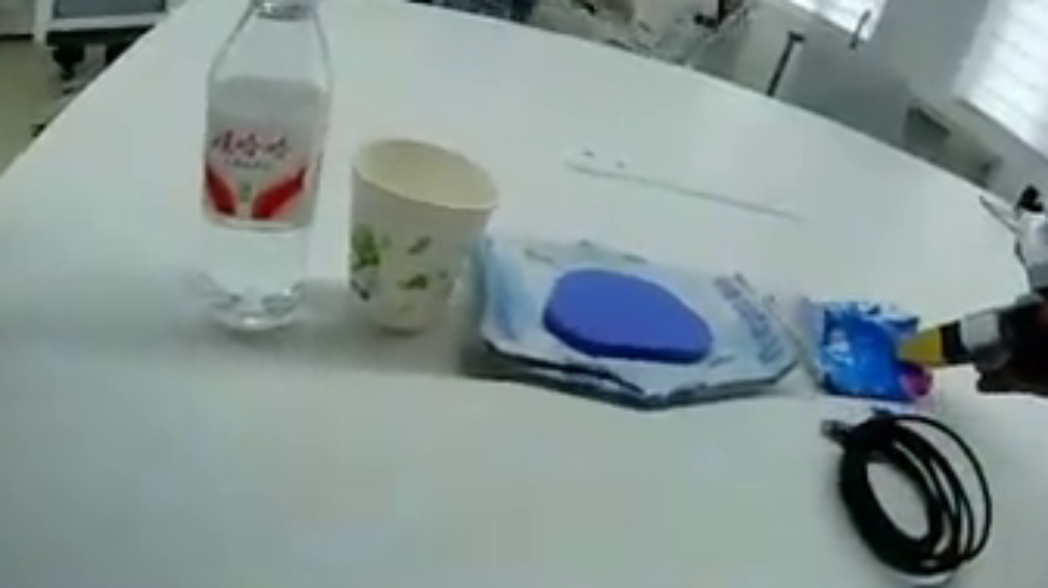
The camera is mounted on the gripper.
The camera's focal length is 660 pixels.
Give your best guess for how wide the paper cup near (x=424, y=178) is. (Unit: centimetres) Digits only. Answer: 5.9
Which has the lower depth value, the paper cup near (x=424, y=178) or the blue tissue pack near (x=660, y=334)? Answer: paper cup
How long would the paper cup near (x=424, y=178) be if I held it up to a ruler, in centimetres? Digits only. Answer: 9.6
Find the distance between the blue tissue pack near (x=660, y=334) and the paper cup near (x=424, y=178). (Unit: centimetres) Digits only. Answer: 16.5
